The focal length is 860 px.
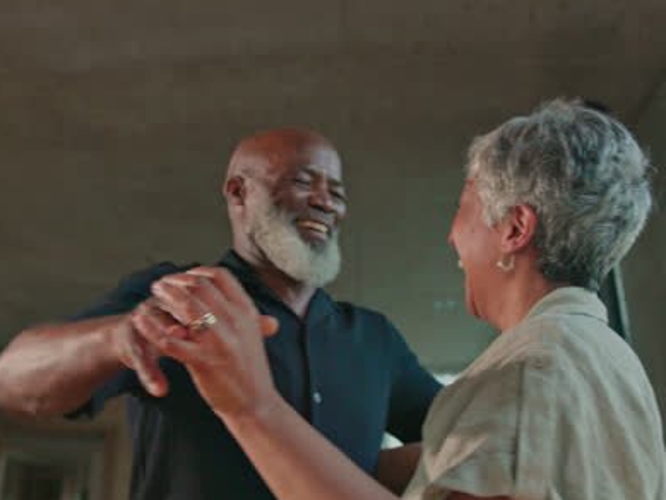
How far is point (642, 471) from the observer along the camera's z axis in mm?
770

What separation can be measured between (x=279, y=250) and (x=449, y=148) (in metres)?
2.51

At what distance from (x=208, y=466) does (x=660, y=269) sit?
2774mm

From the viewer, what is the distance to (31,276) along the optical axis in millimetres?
5637

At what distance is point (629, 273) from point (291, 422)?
3.47 metres

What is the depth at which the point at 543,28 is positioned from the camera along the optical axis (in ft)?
10.2

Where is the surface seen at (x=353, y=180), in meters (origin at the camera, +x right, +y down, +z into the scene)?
(0.10, -0.34, 4.22)

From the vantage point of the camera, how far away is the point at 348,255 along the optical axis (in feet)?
17.0

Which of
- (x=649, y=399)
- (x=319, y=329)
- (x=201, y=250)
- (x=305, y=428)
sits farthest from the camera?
(x=201, y=250)

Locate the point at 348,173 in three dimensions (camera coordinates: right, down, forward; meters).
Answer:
(0.07, -0.37, 4.16)

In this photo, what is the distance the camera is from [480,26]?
310cm

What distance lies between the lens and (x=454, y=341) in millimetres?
6946

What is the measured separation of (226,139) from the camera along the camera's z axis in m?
3.88

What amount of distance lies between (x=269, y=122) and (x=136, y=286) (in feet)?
8.34

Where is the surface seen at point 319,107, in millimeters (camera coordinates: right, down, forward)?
(-58, -604, 3625)

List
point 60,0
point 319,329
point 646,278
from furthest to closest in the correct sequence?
point 646,278 > point 60,0 > point 319,329

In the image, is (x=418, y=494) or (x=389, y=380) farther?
(x=389, y=380)

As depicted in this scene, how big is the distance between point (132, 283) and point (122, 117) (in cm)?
255

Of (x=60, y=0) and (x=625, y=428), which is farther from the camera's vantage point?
(x=60, y=0)

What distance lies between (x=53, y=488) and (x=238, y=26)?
28.3 feet

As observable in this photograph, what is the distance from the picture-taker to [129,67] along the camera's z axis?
3.33 m

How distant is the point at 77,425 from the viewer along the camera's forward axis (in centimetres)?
885

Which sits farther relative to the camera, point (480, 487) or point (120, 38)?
point (120, 38)
